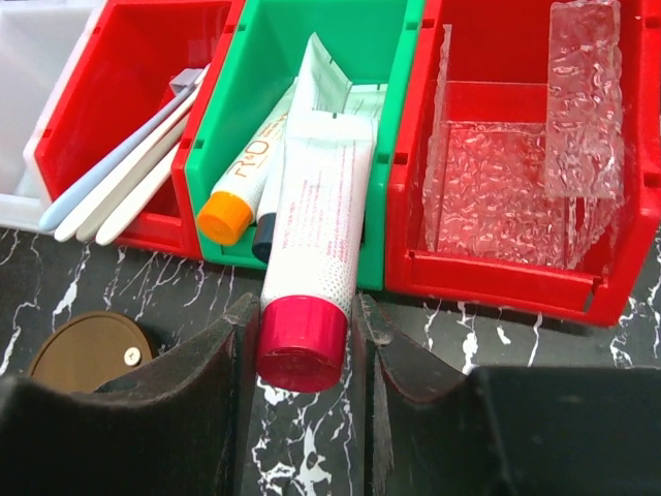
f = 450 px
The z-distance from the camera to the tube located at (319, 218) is 156 millimetres.
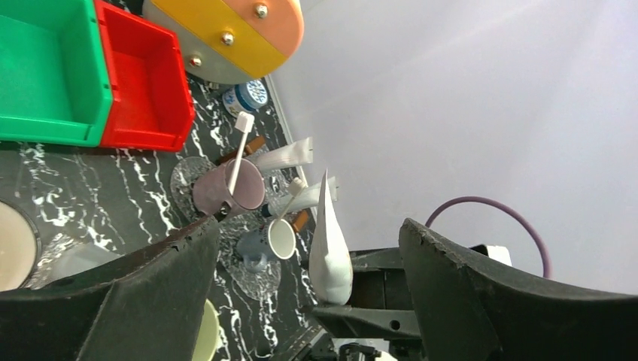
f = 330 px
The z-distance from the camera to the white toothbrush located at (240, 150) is 505 millimetres.
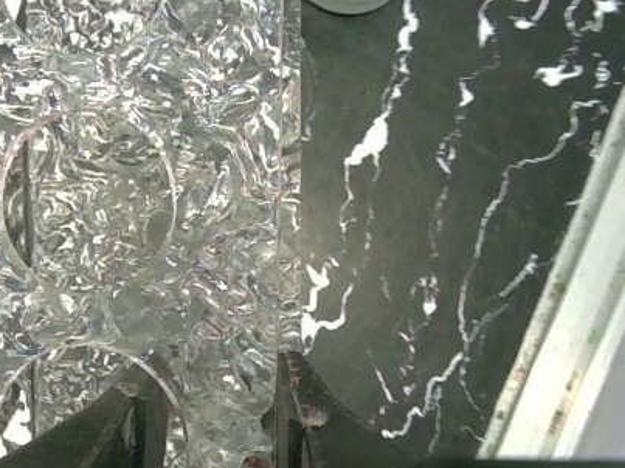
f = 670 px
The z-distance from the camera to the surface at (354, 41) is 333 millimetres.
